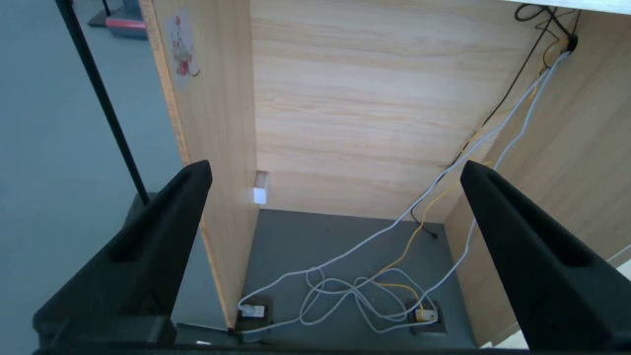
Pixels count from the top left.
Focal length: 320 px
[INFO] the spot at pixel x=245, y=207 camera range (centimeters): 92.5
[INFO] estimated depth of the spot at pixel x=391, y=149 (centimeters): 102.2
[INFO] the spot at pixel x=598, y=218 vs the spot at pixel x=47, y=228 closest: spot at pixel x=598, y=218
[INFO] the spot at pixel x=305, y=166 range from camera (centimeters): 107.7
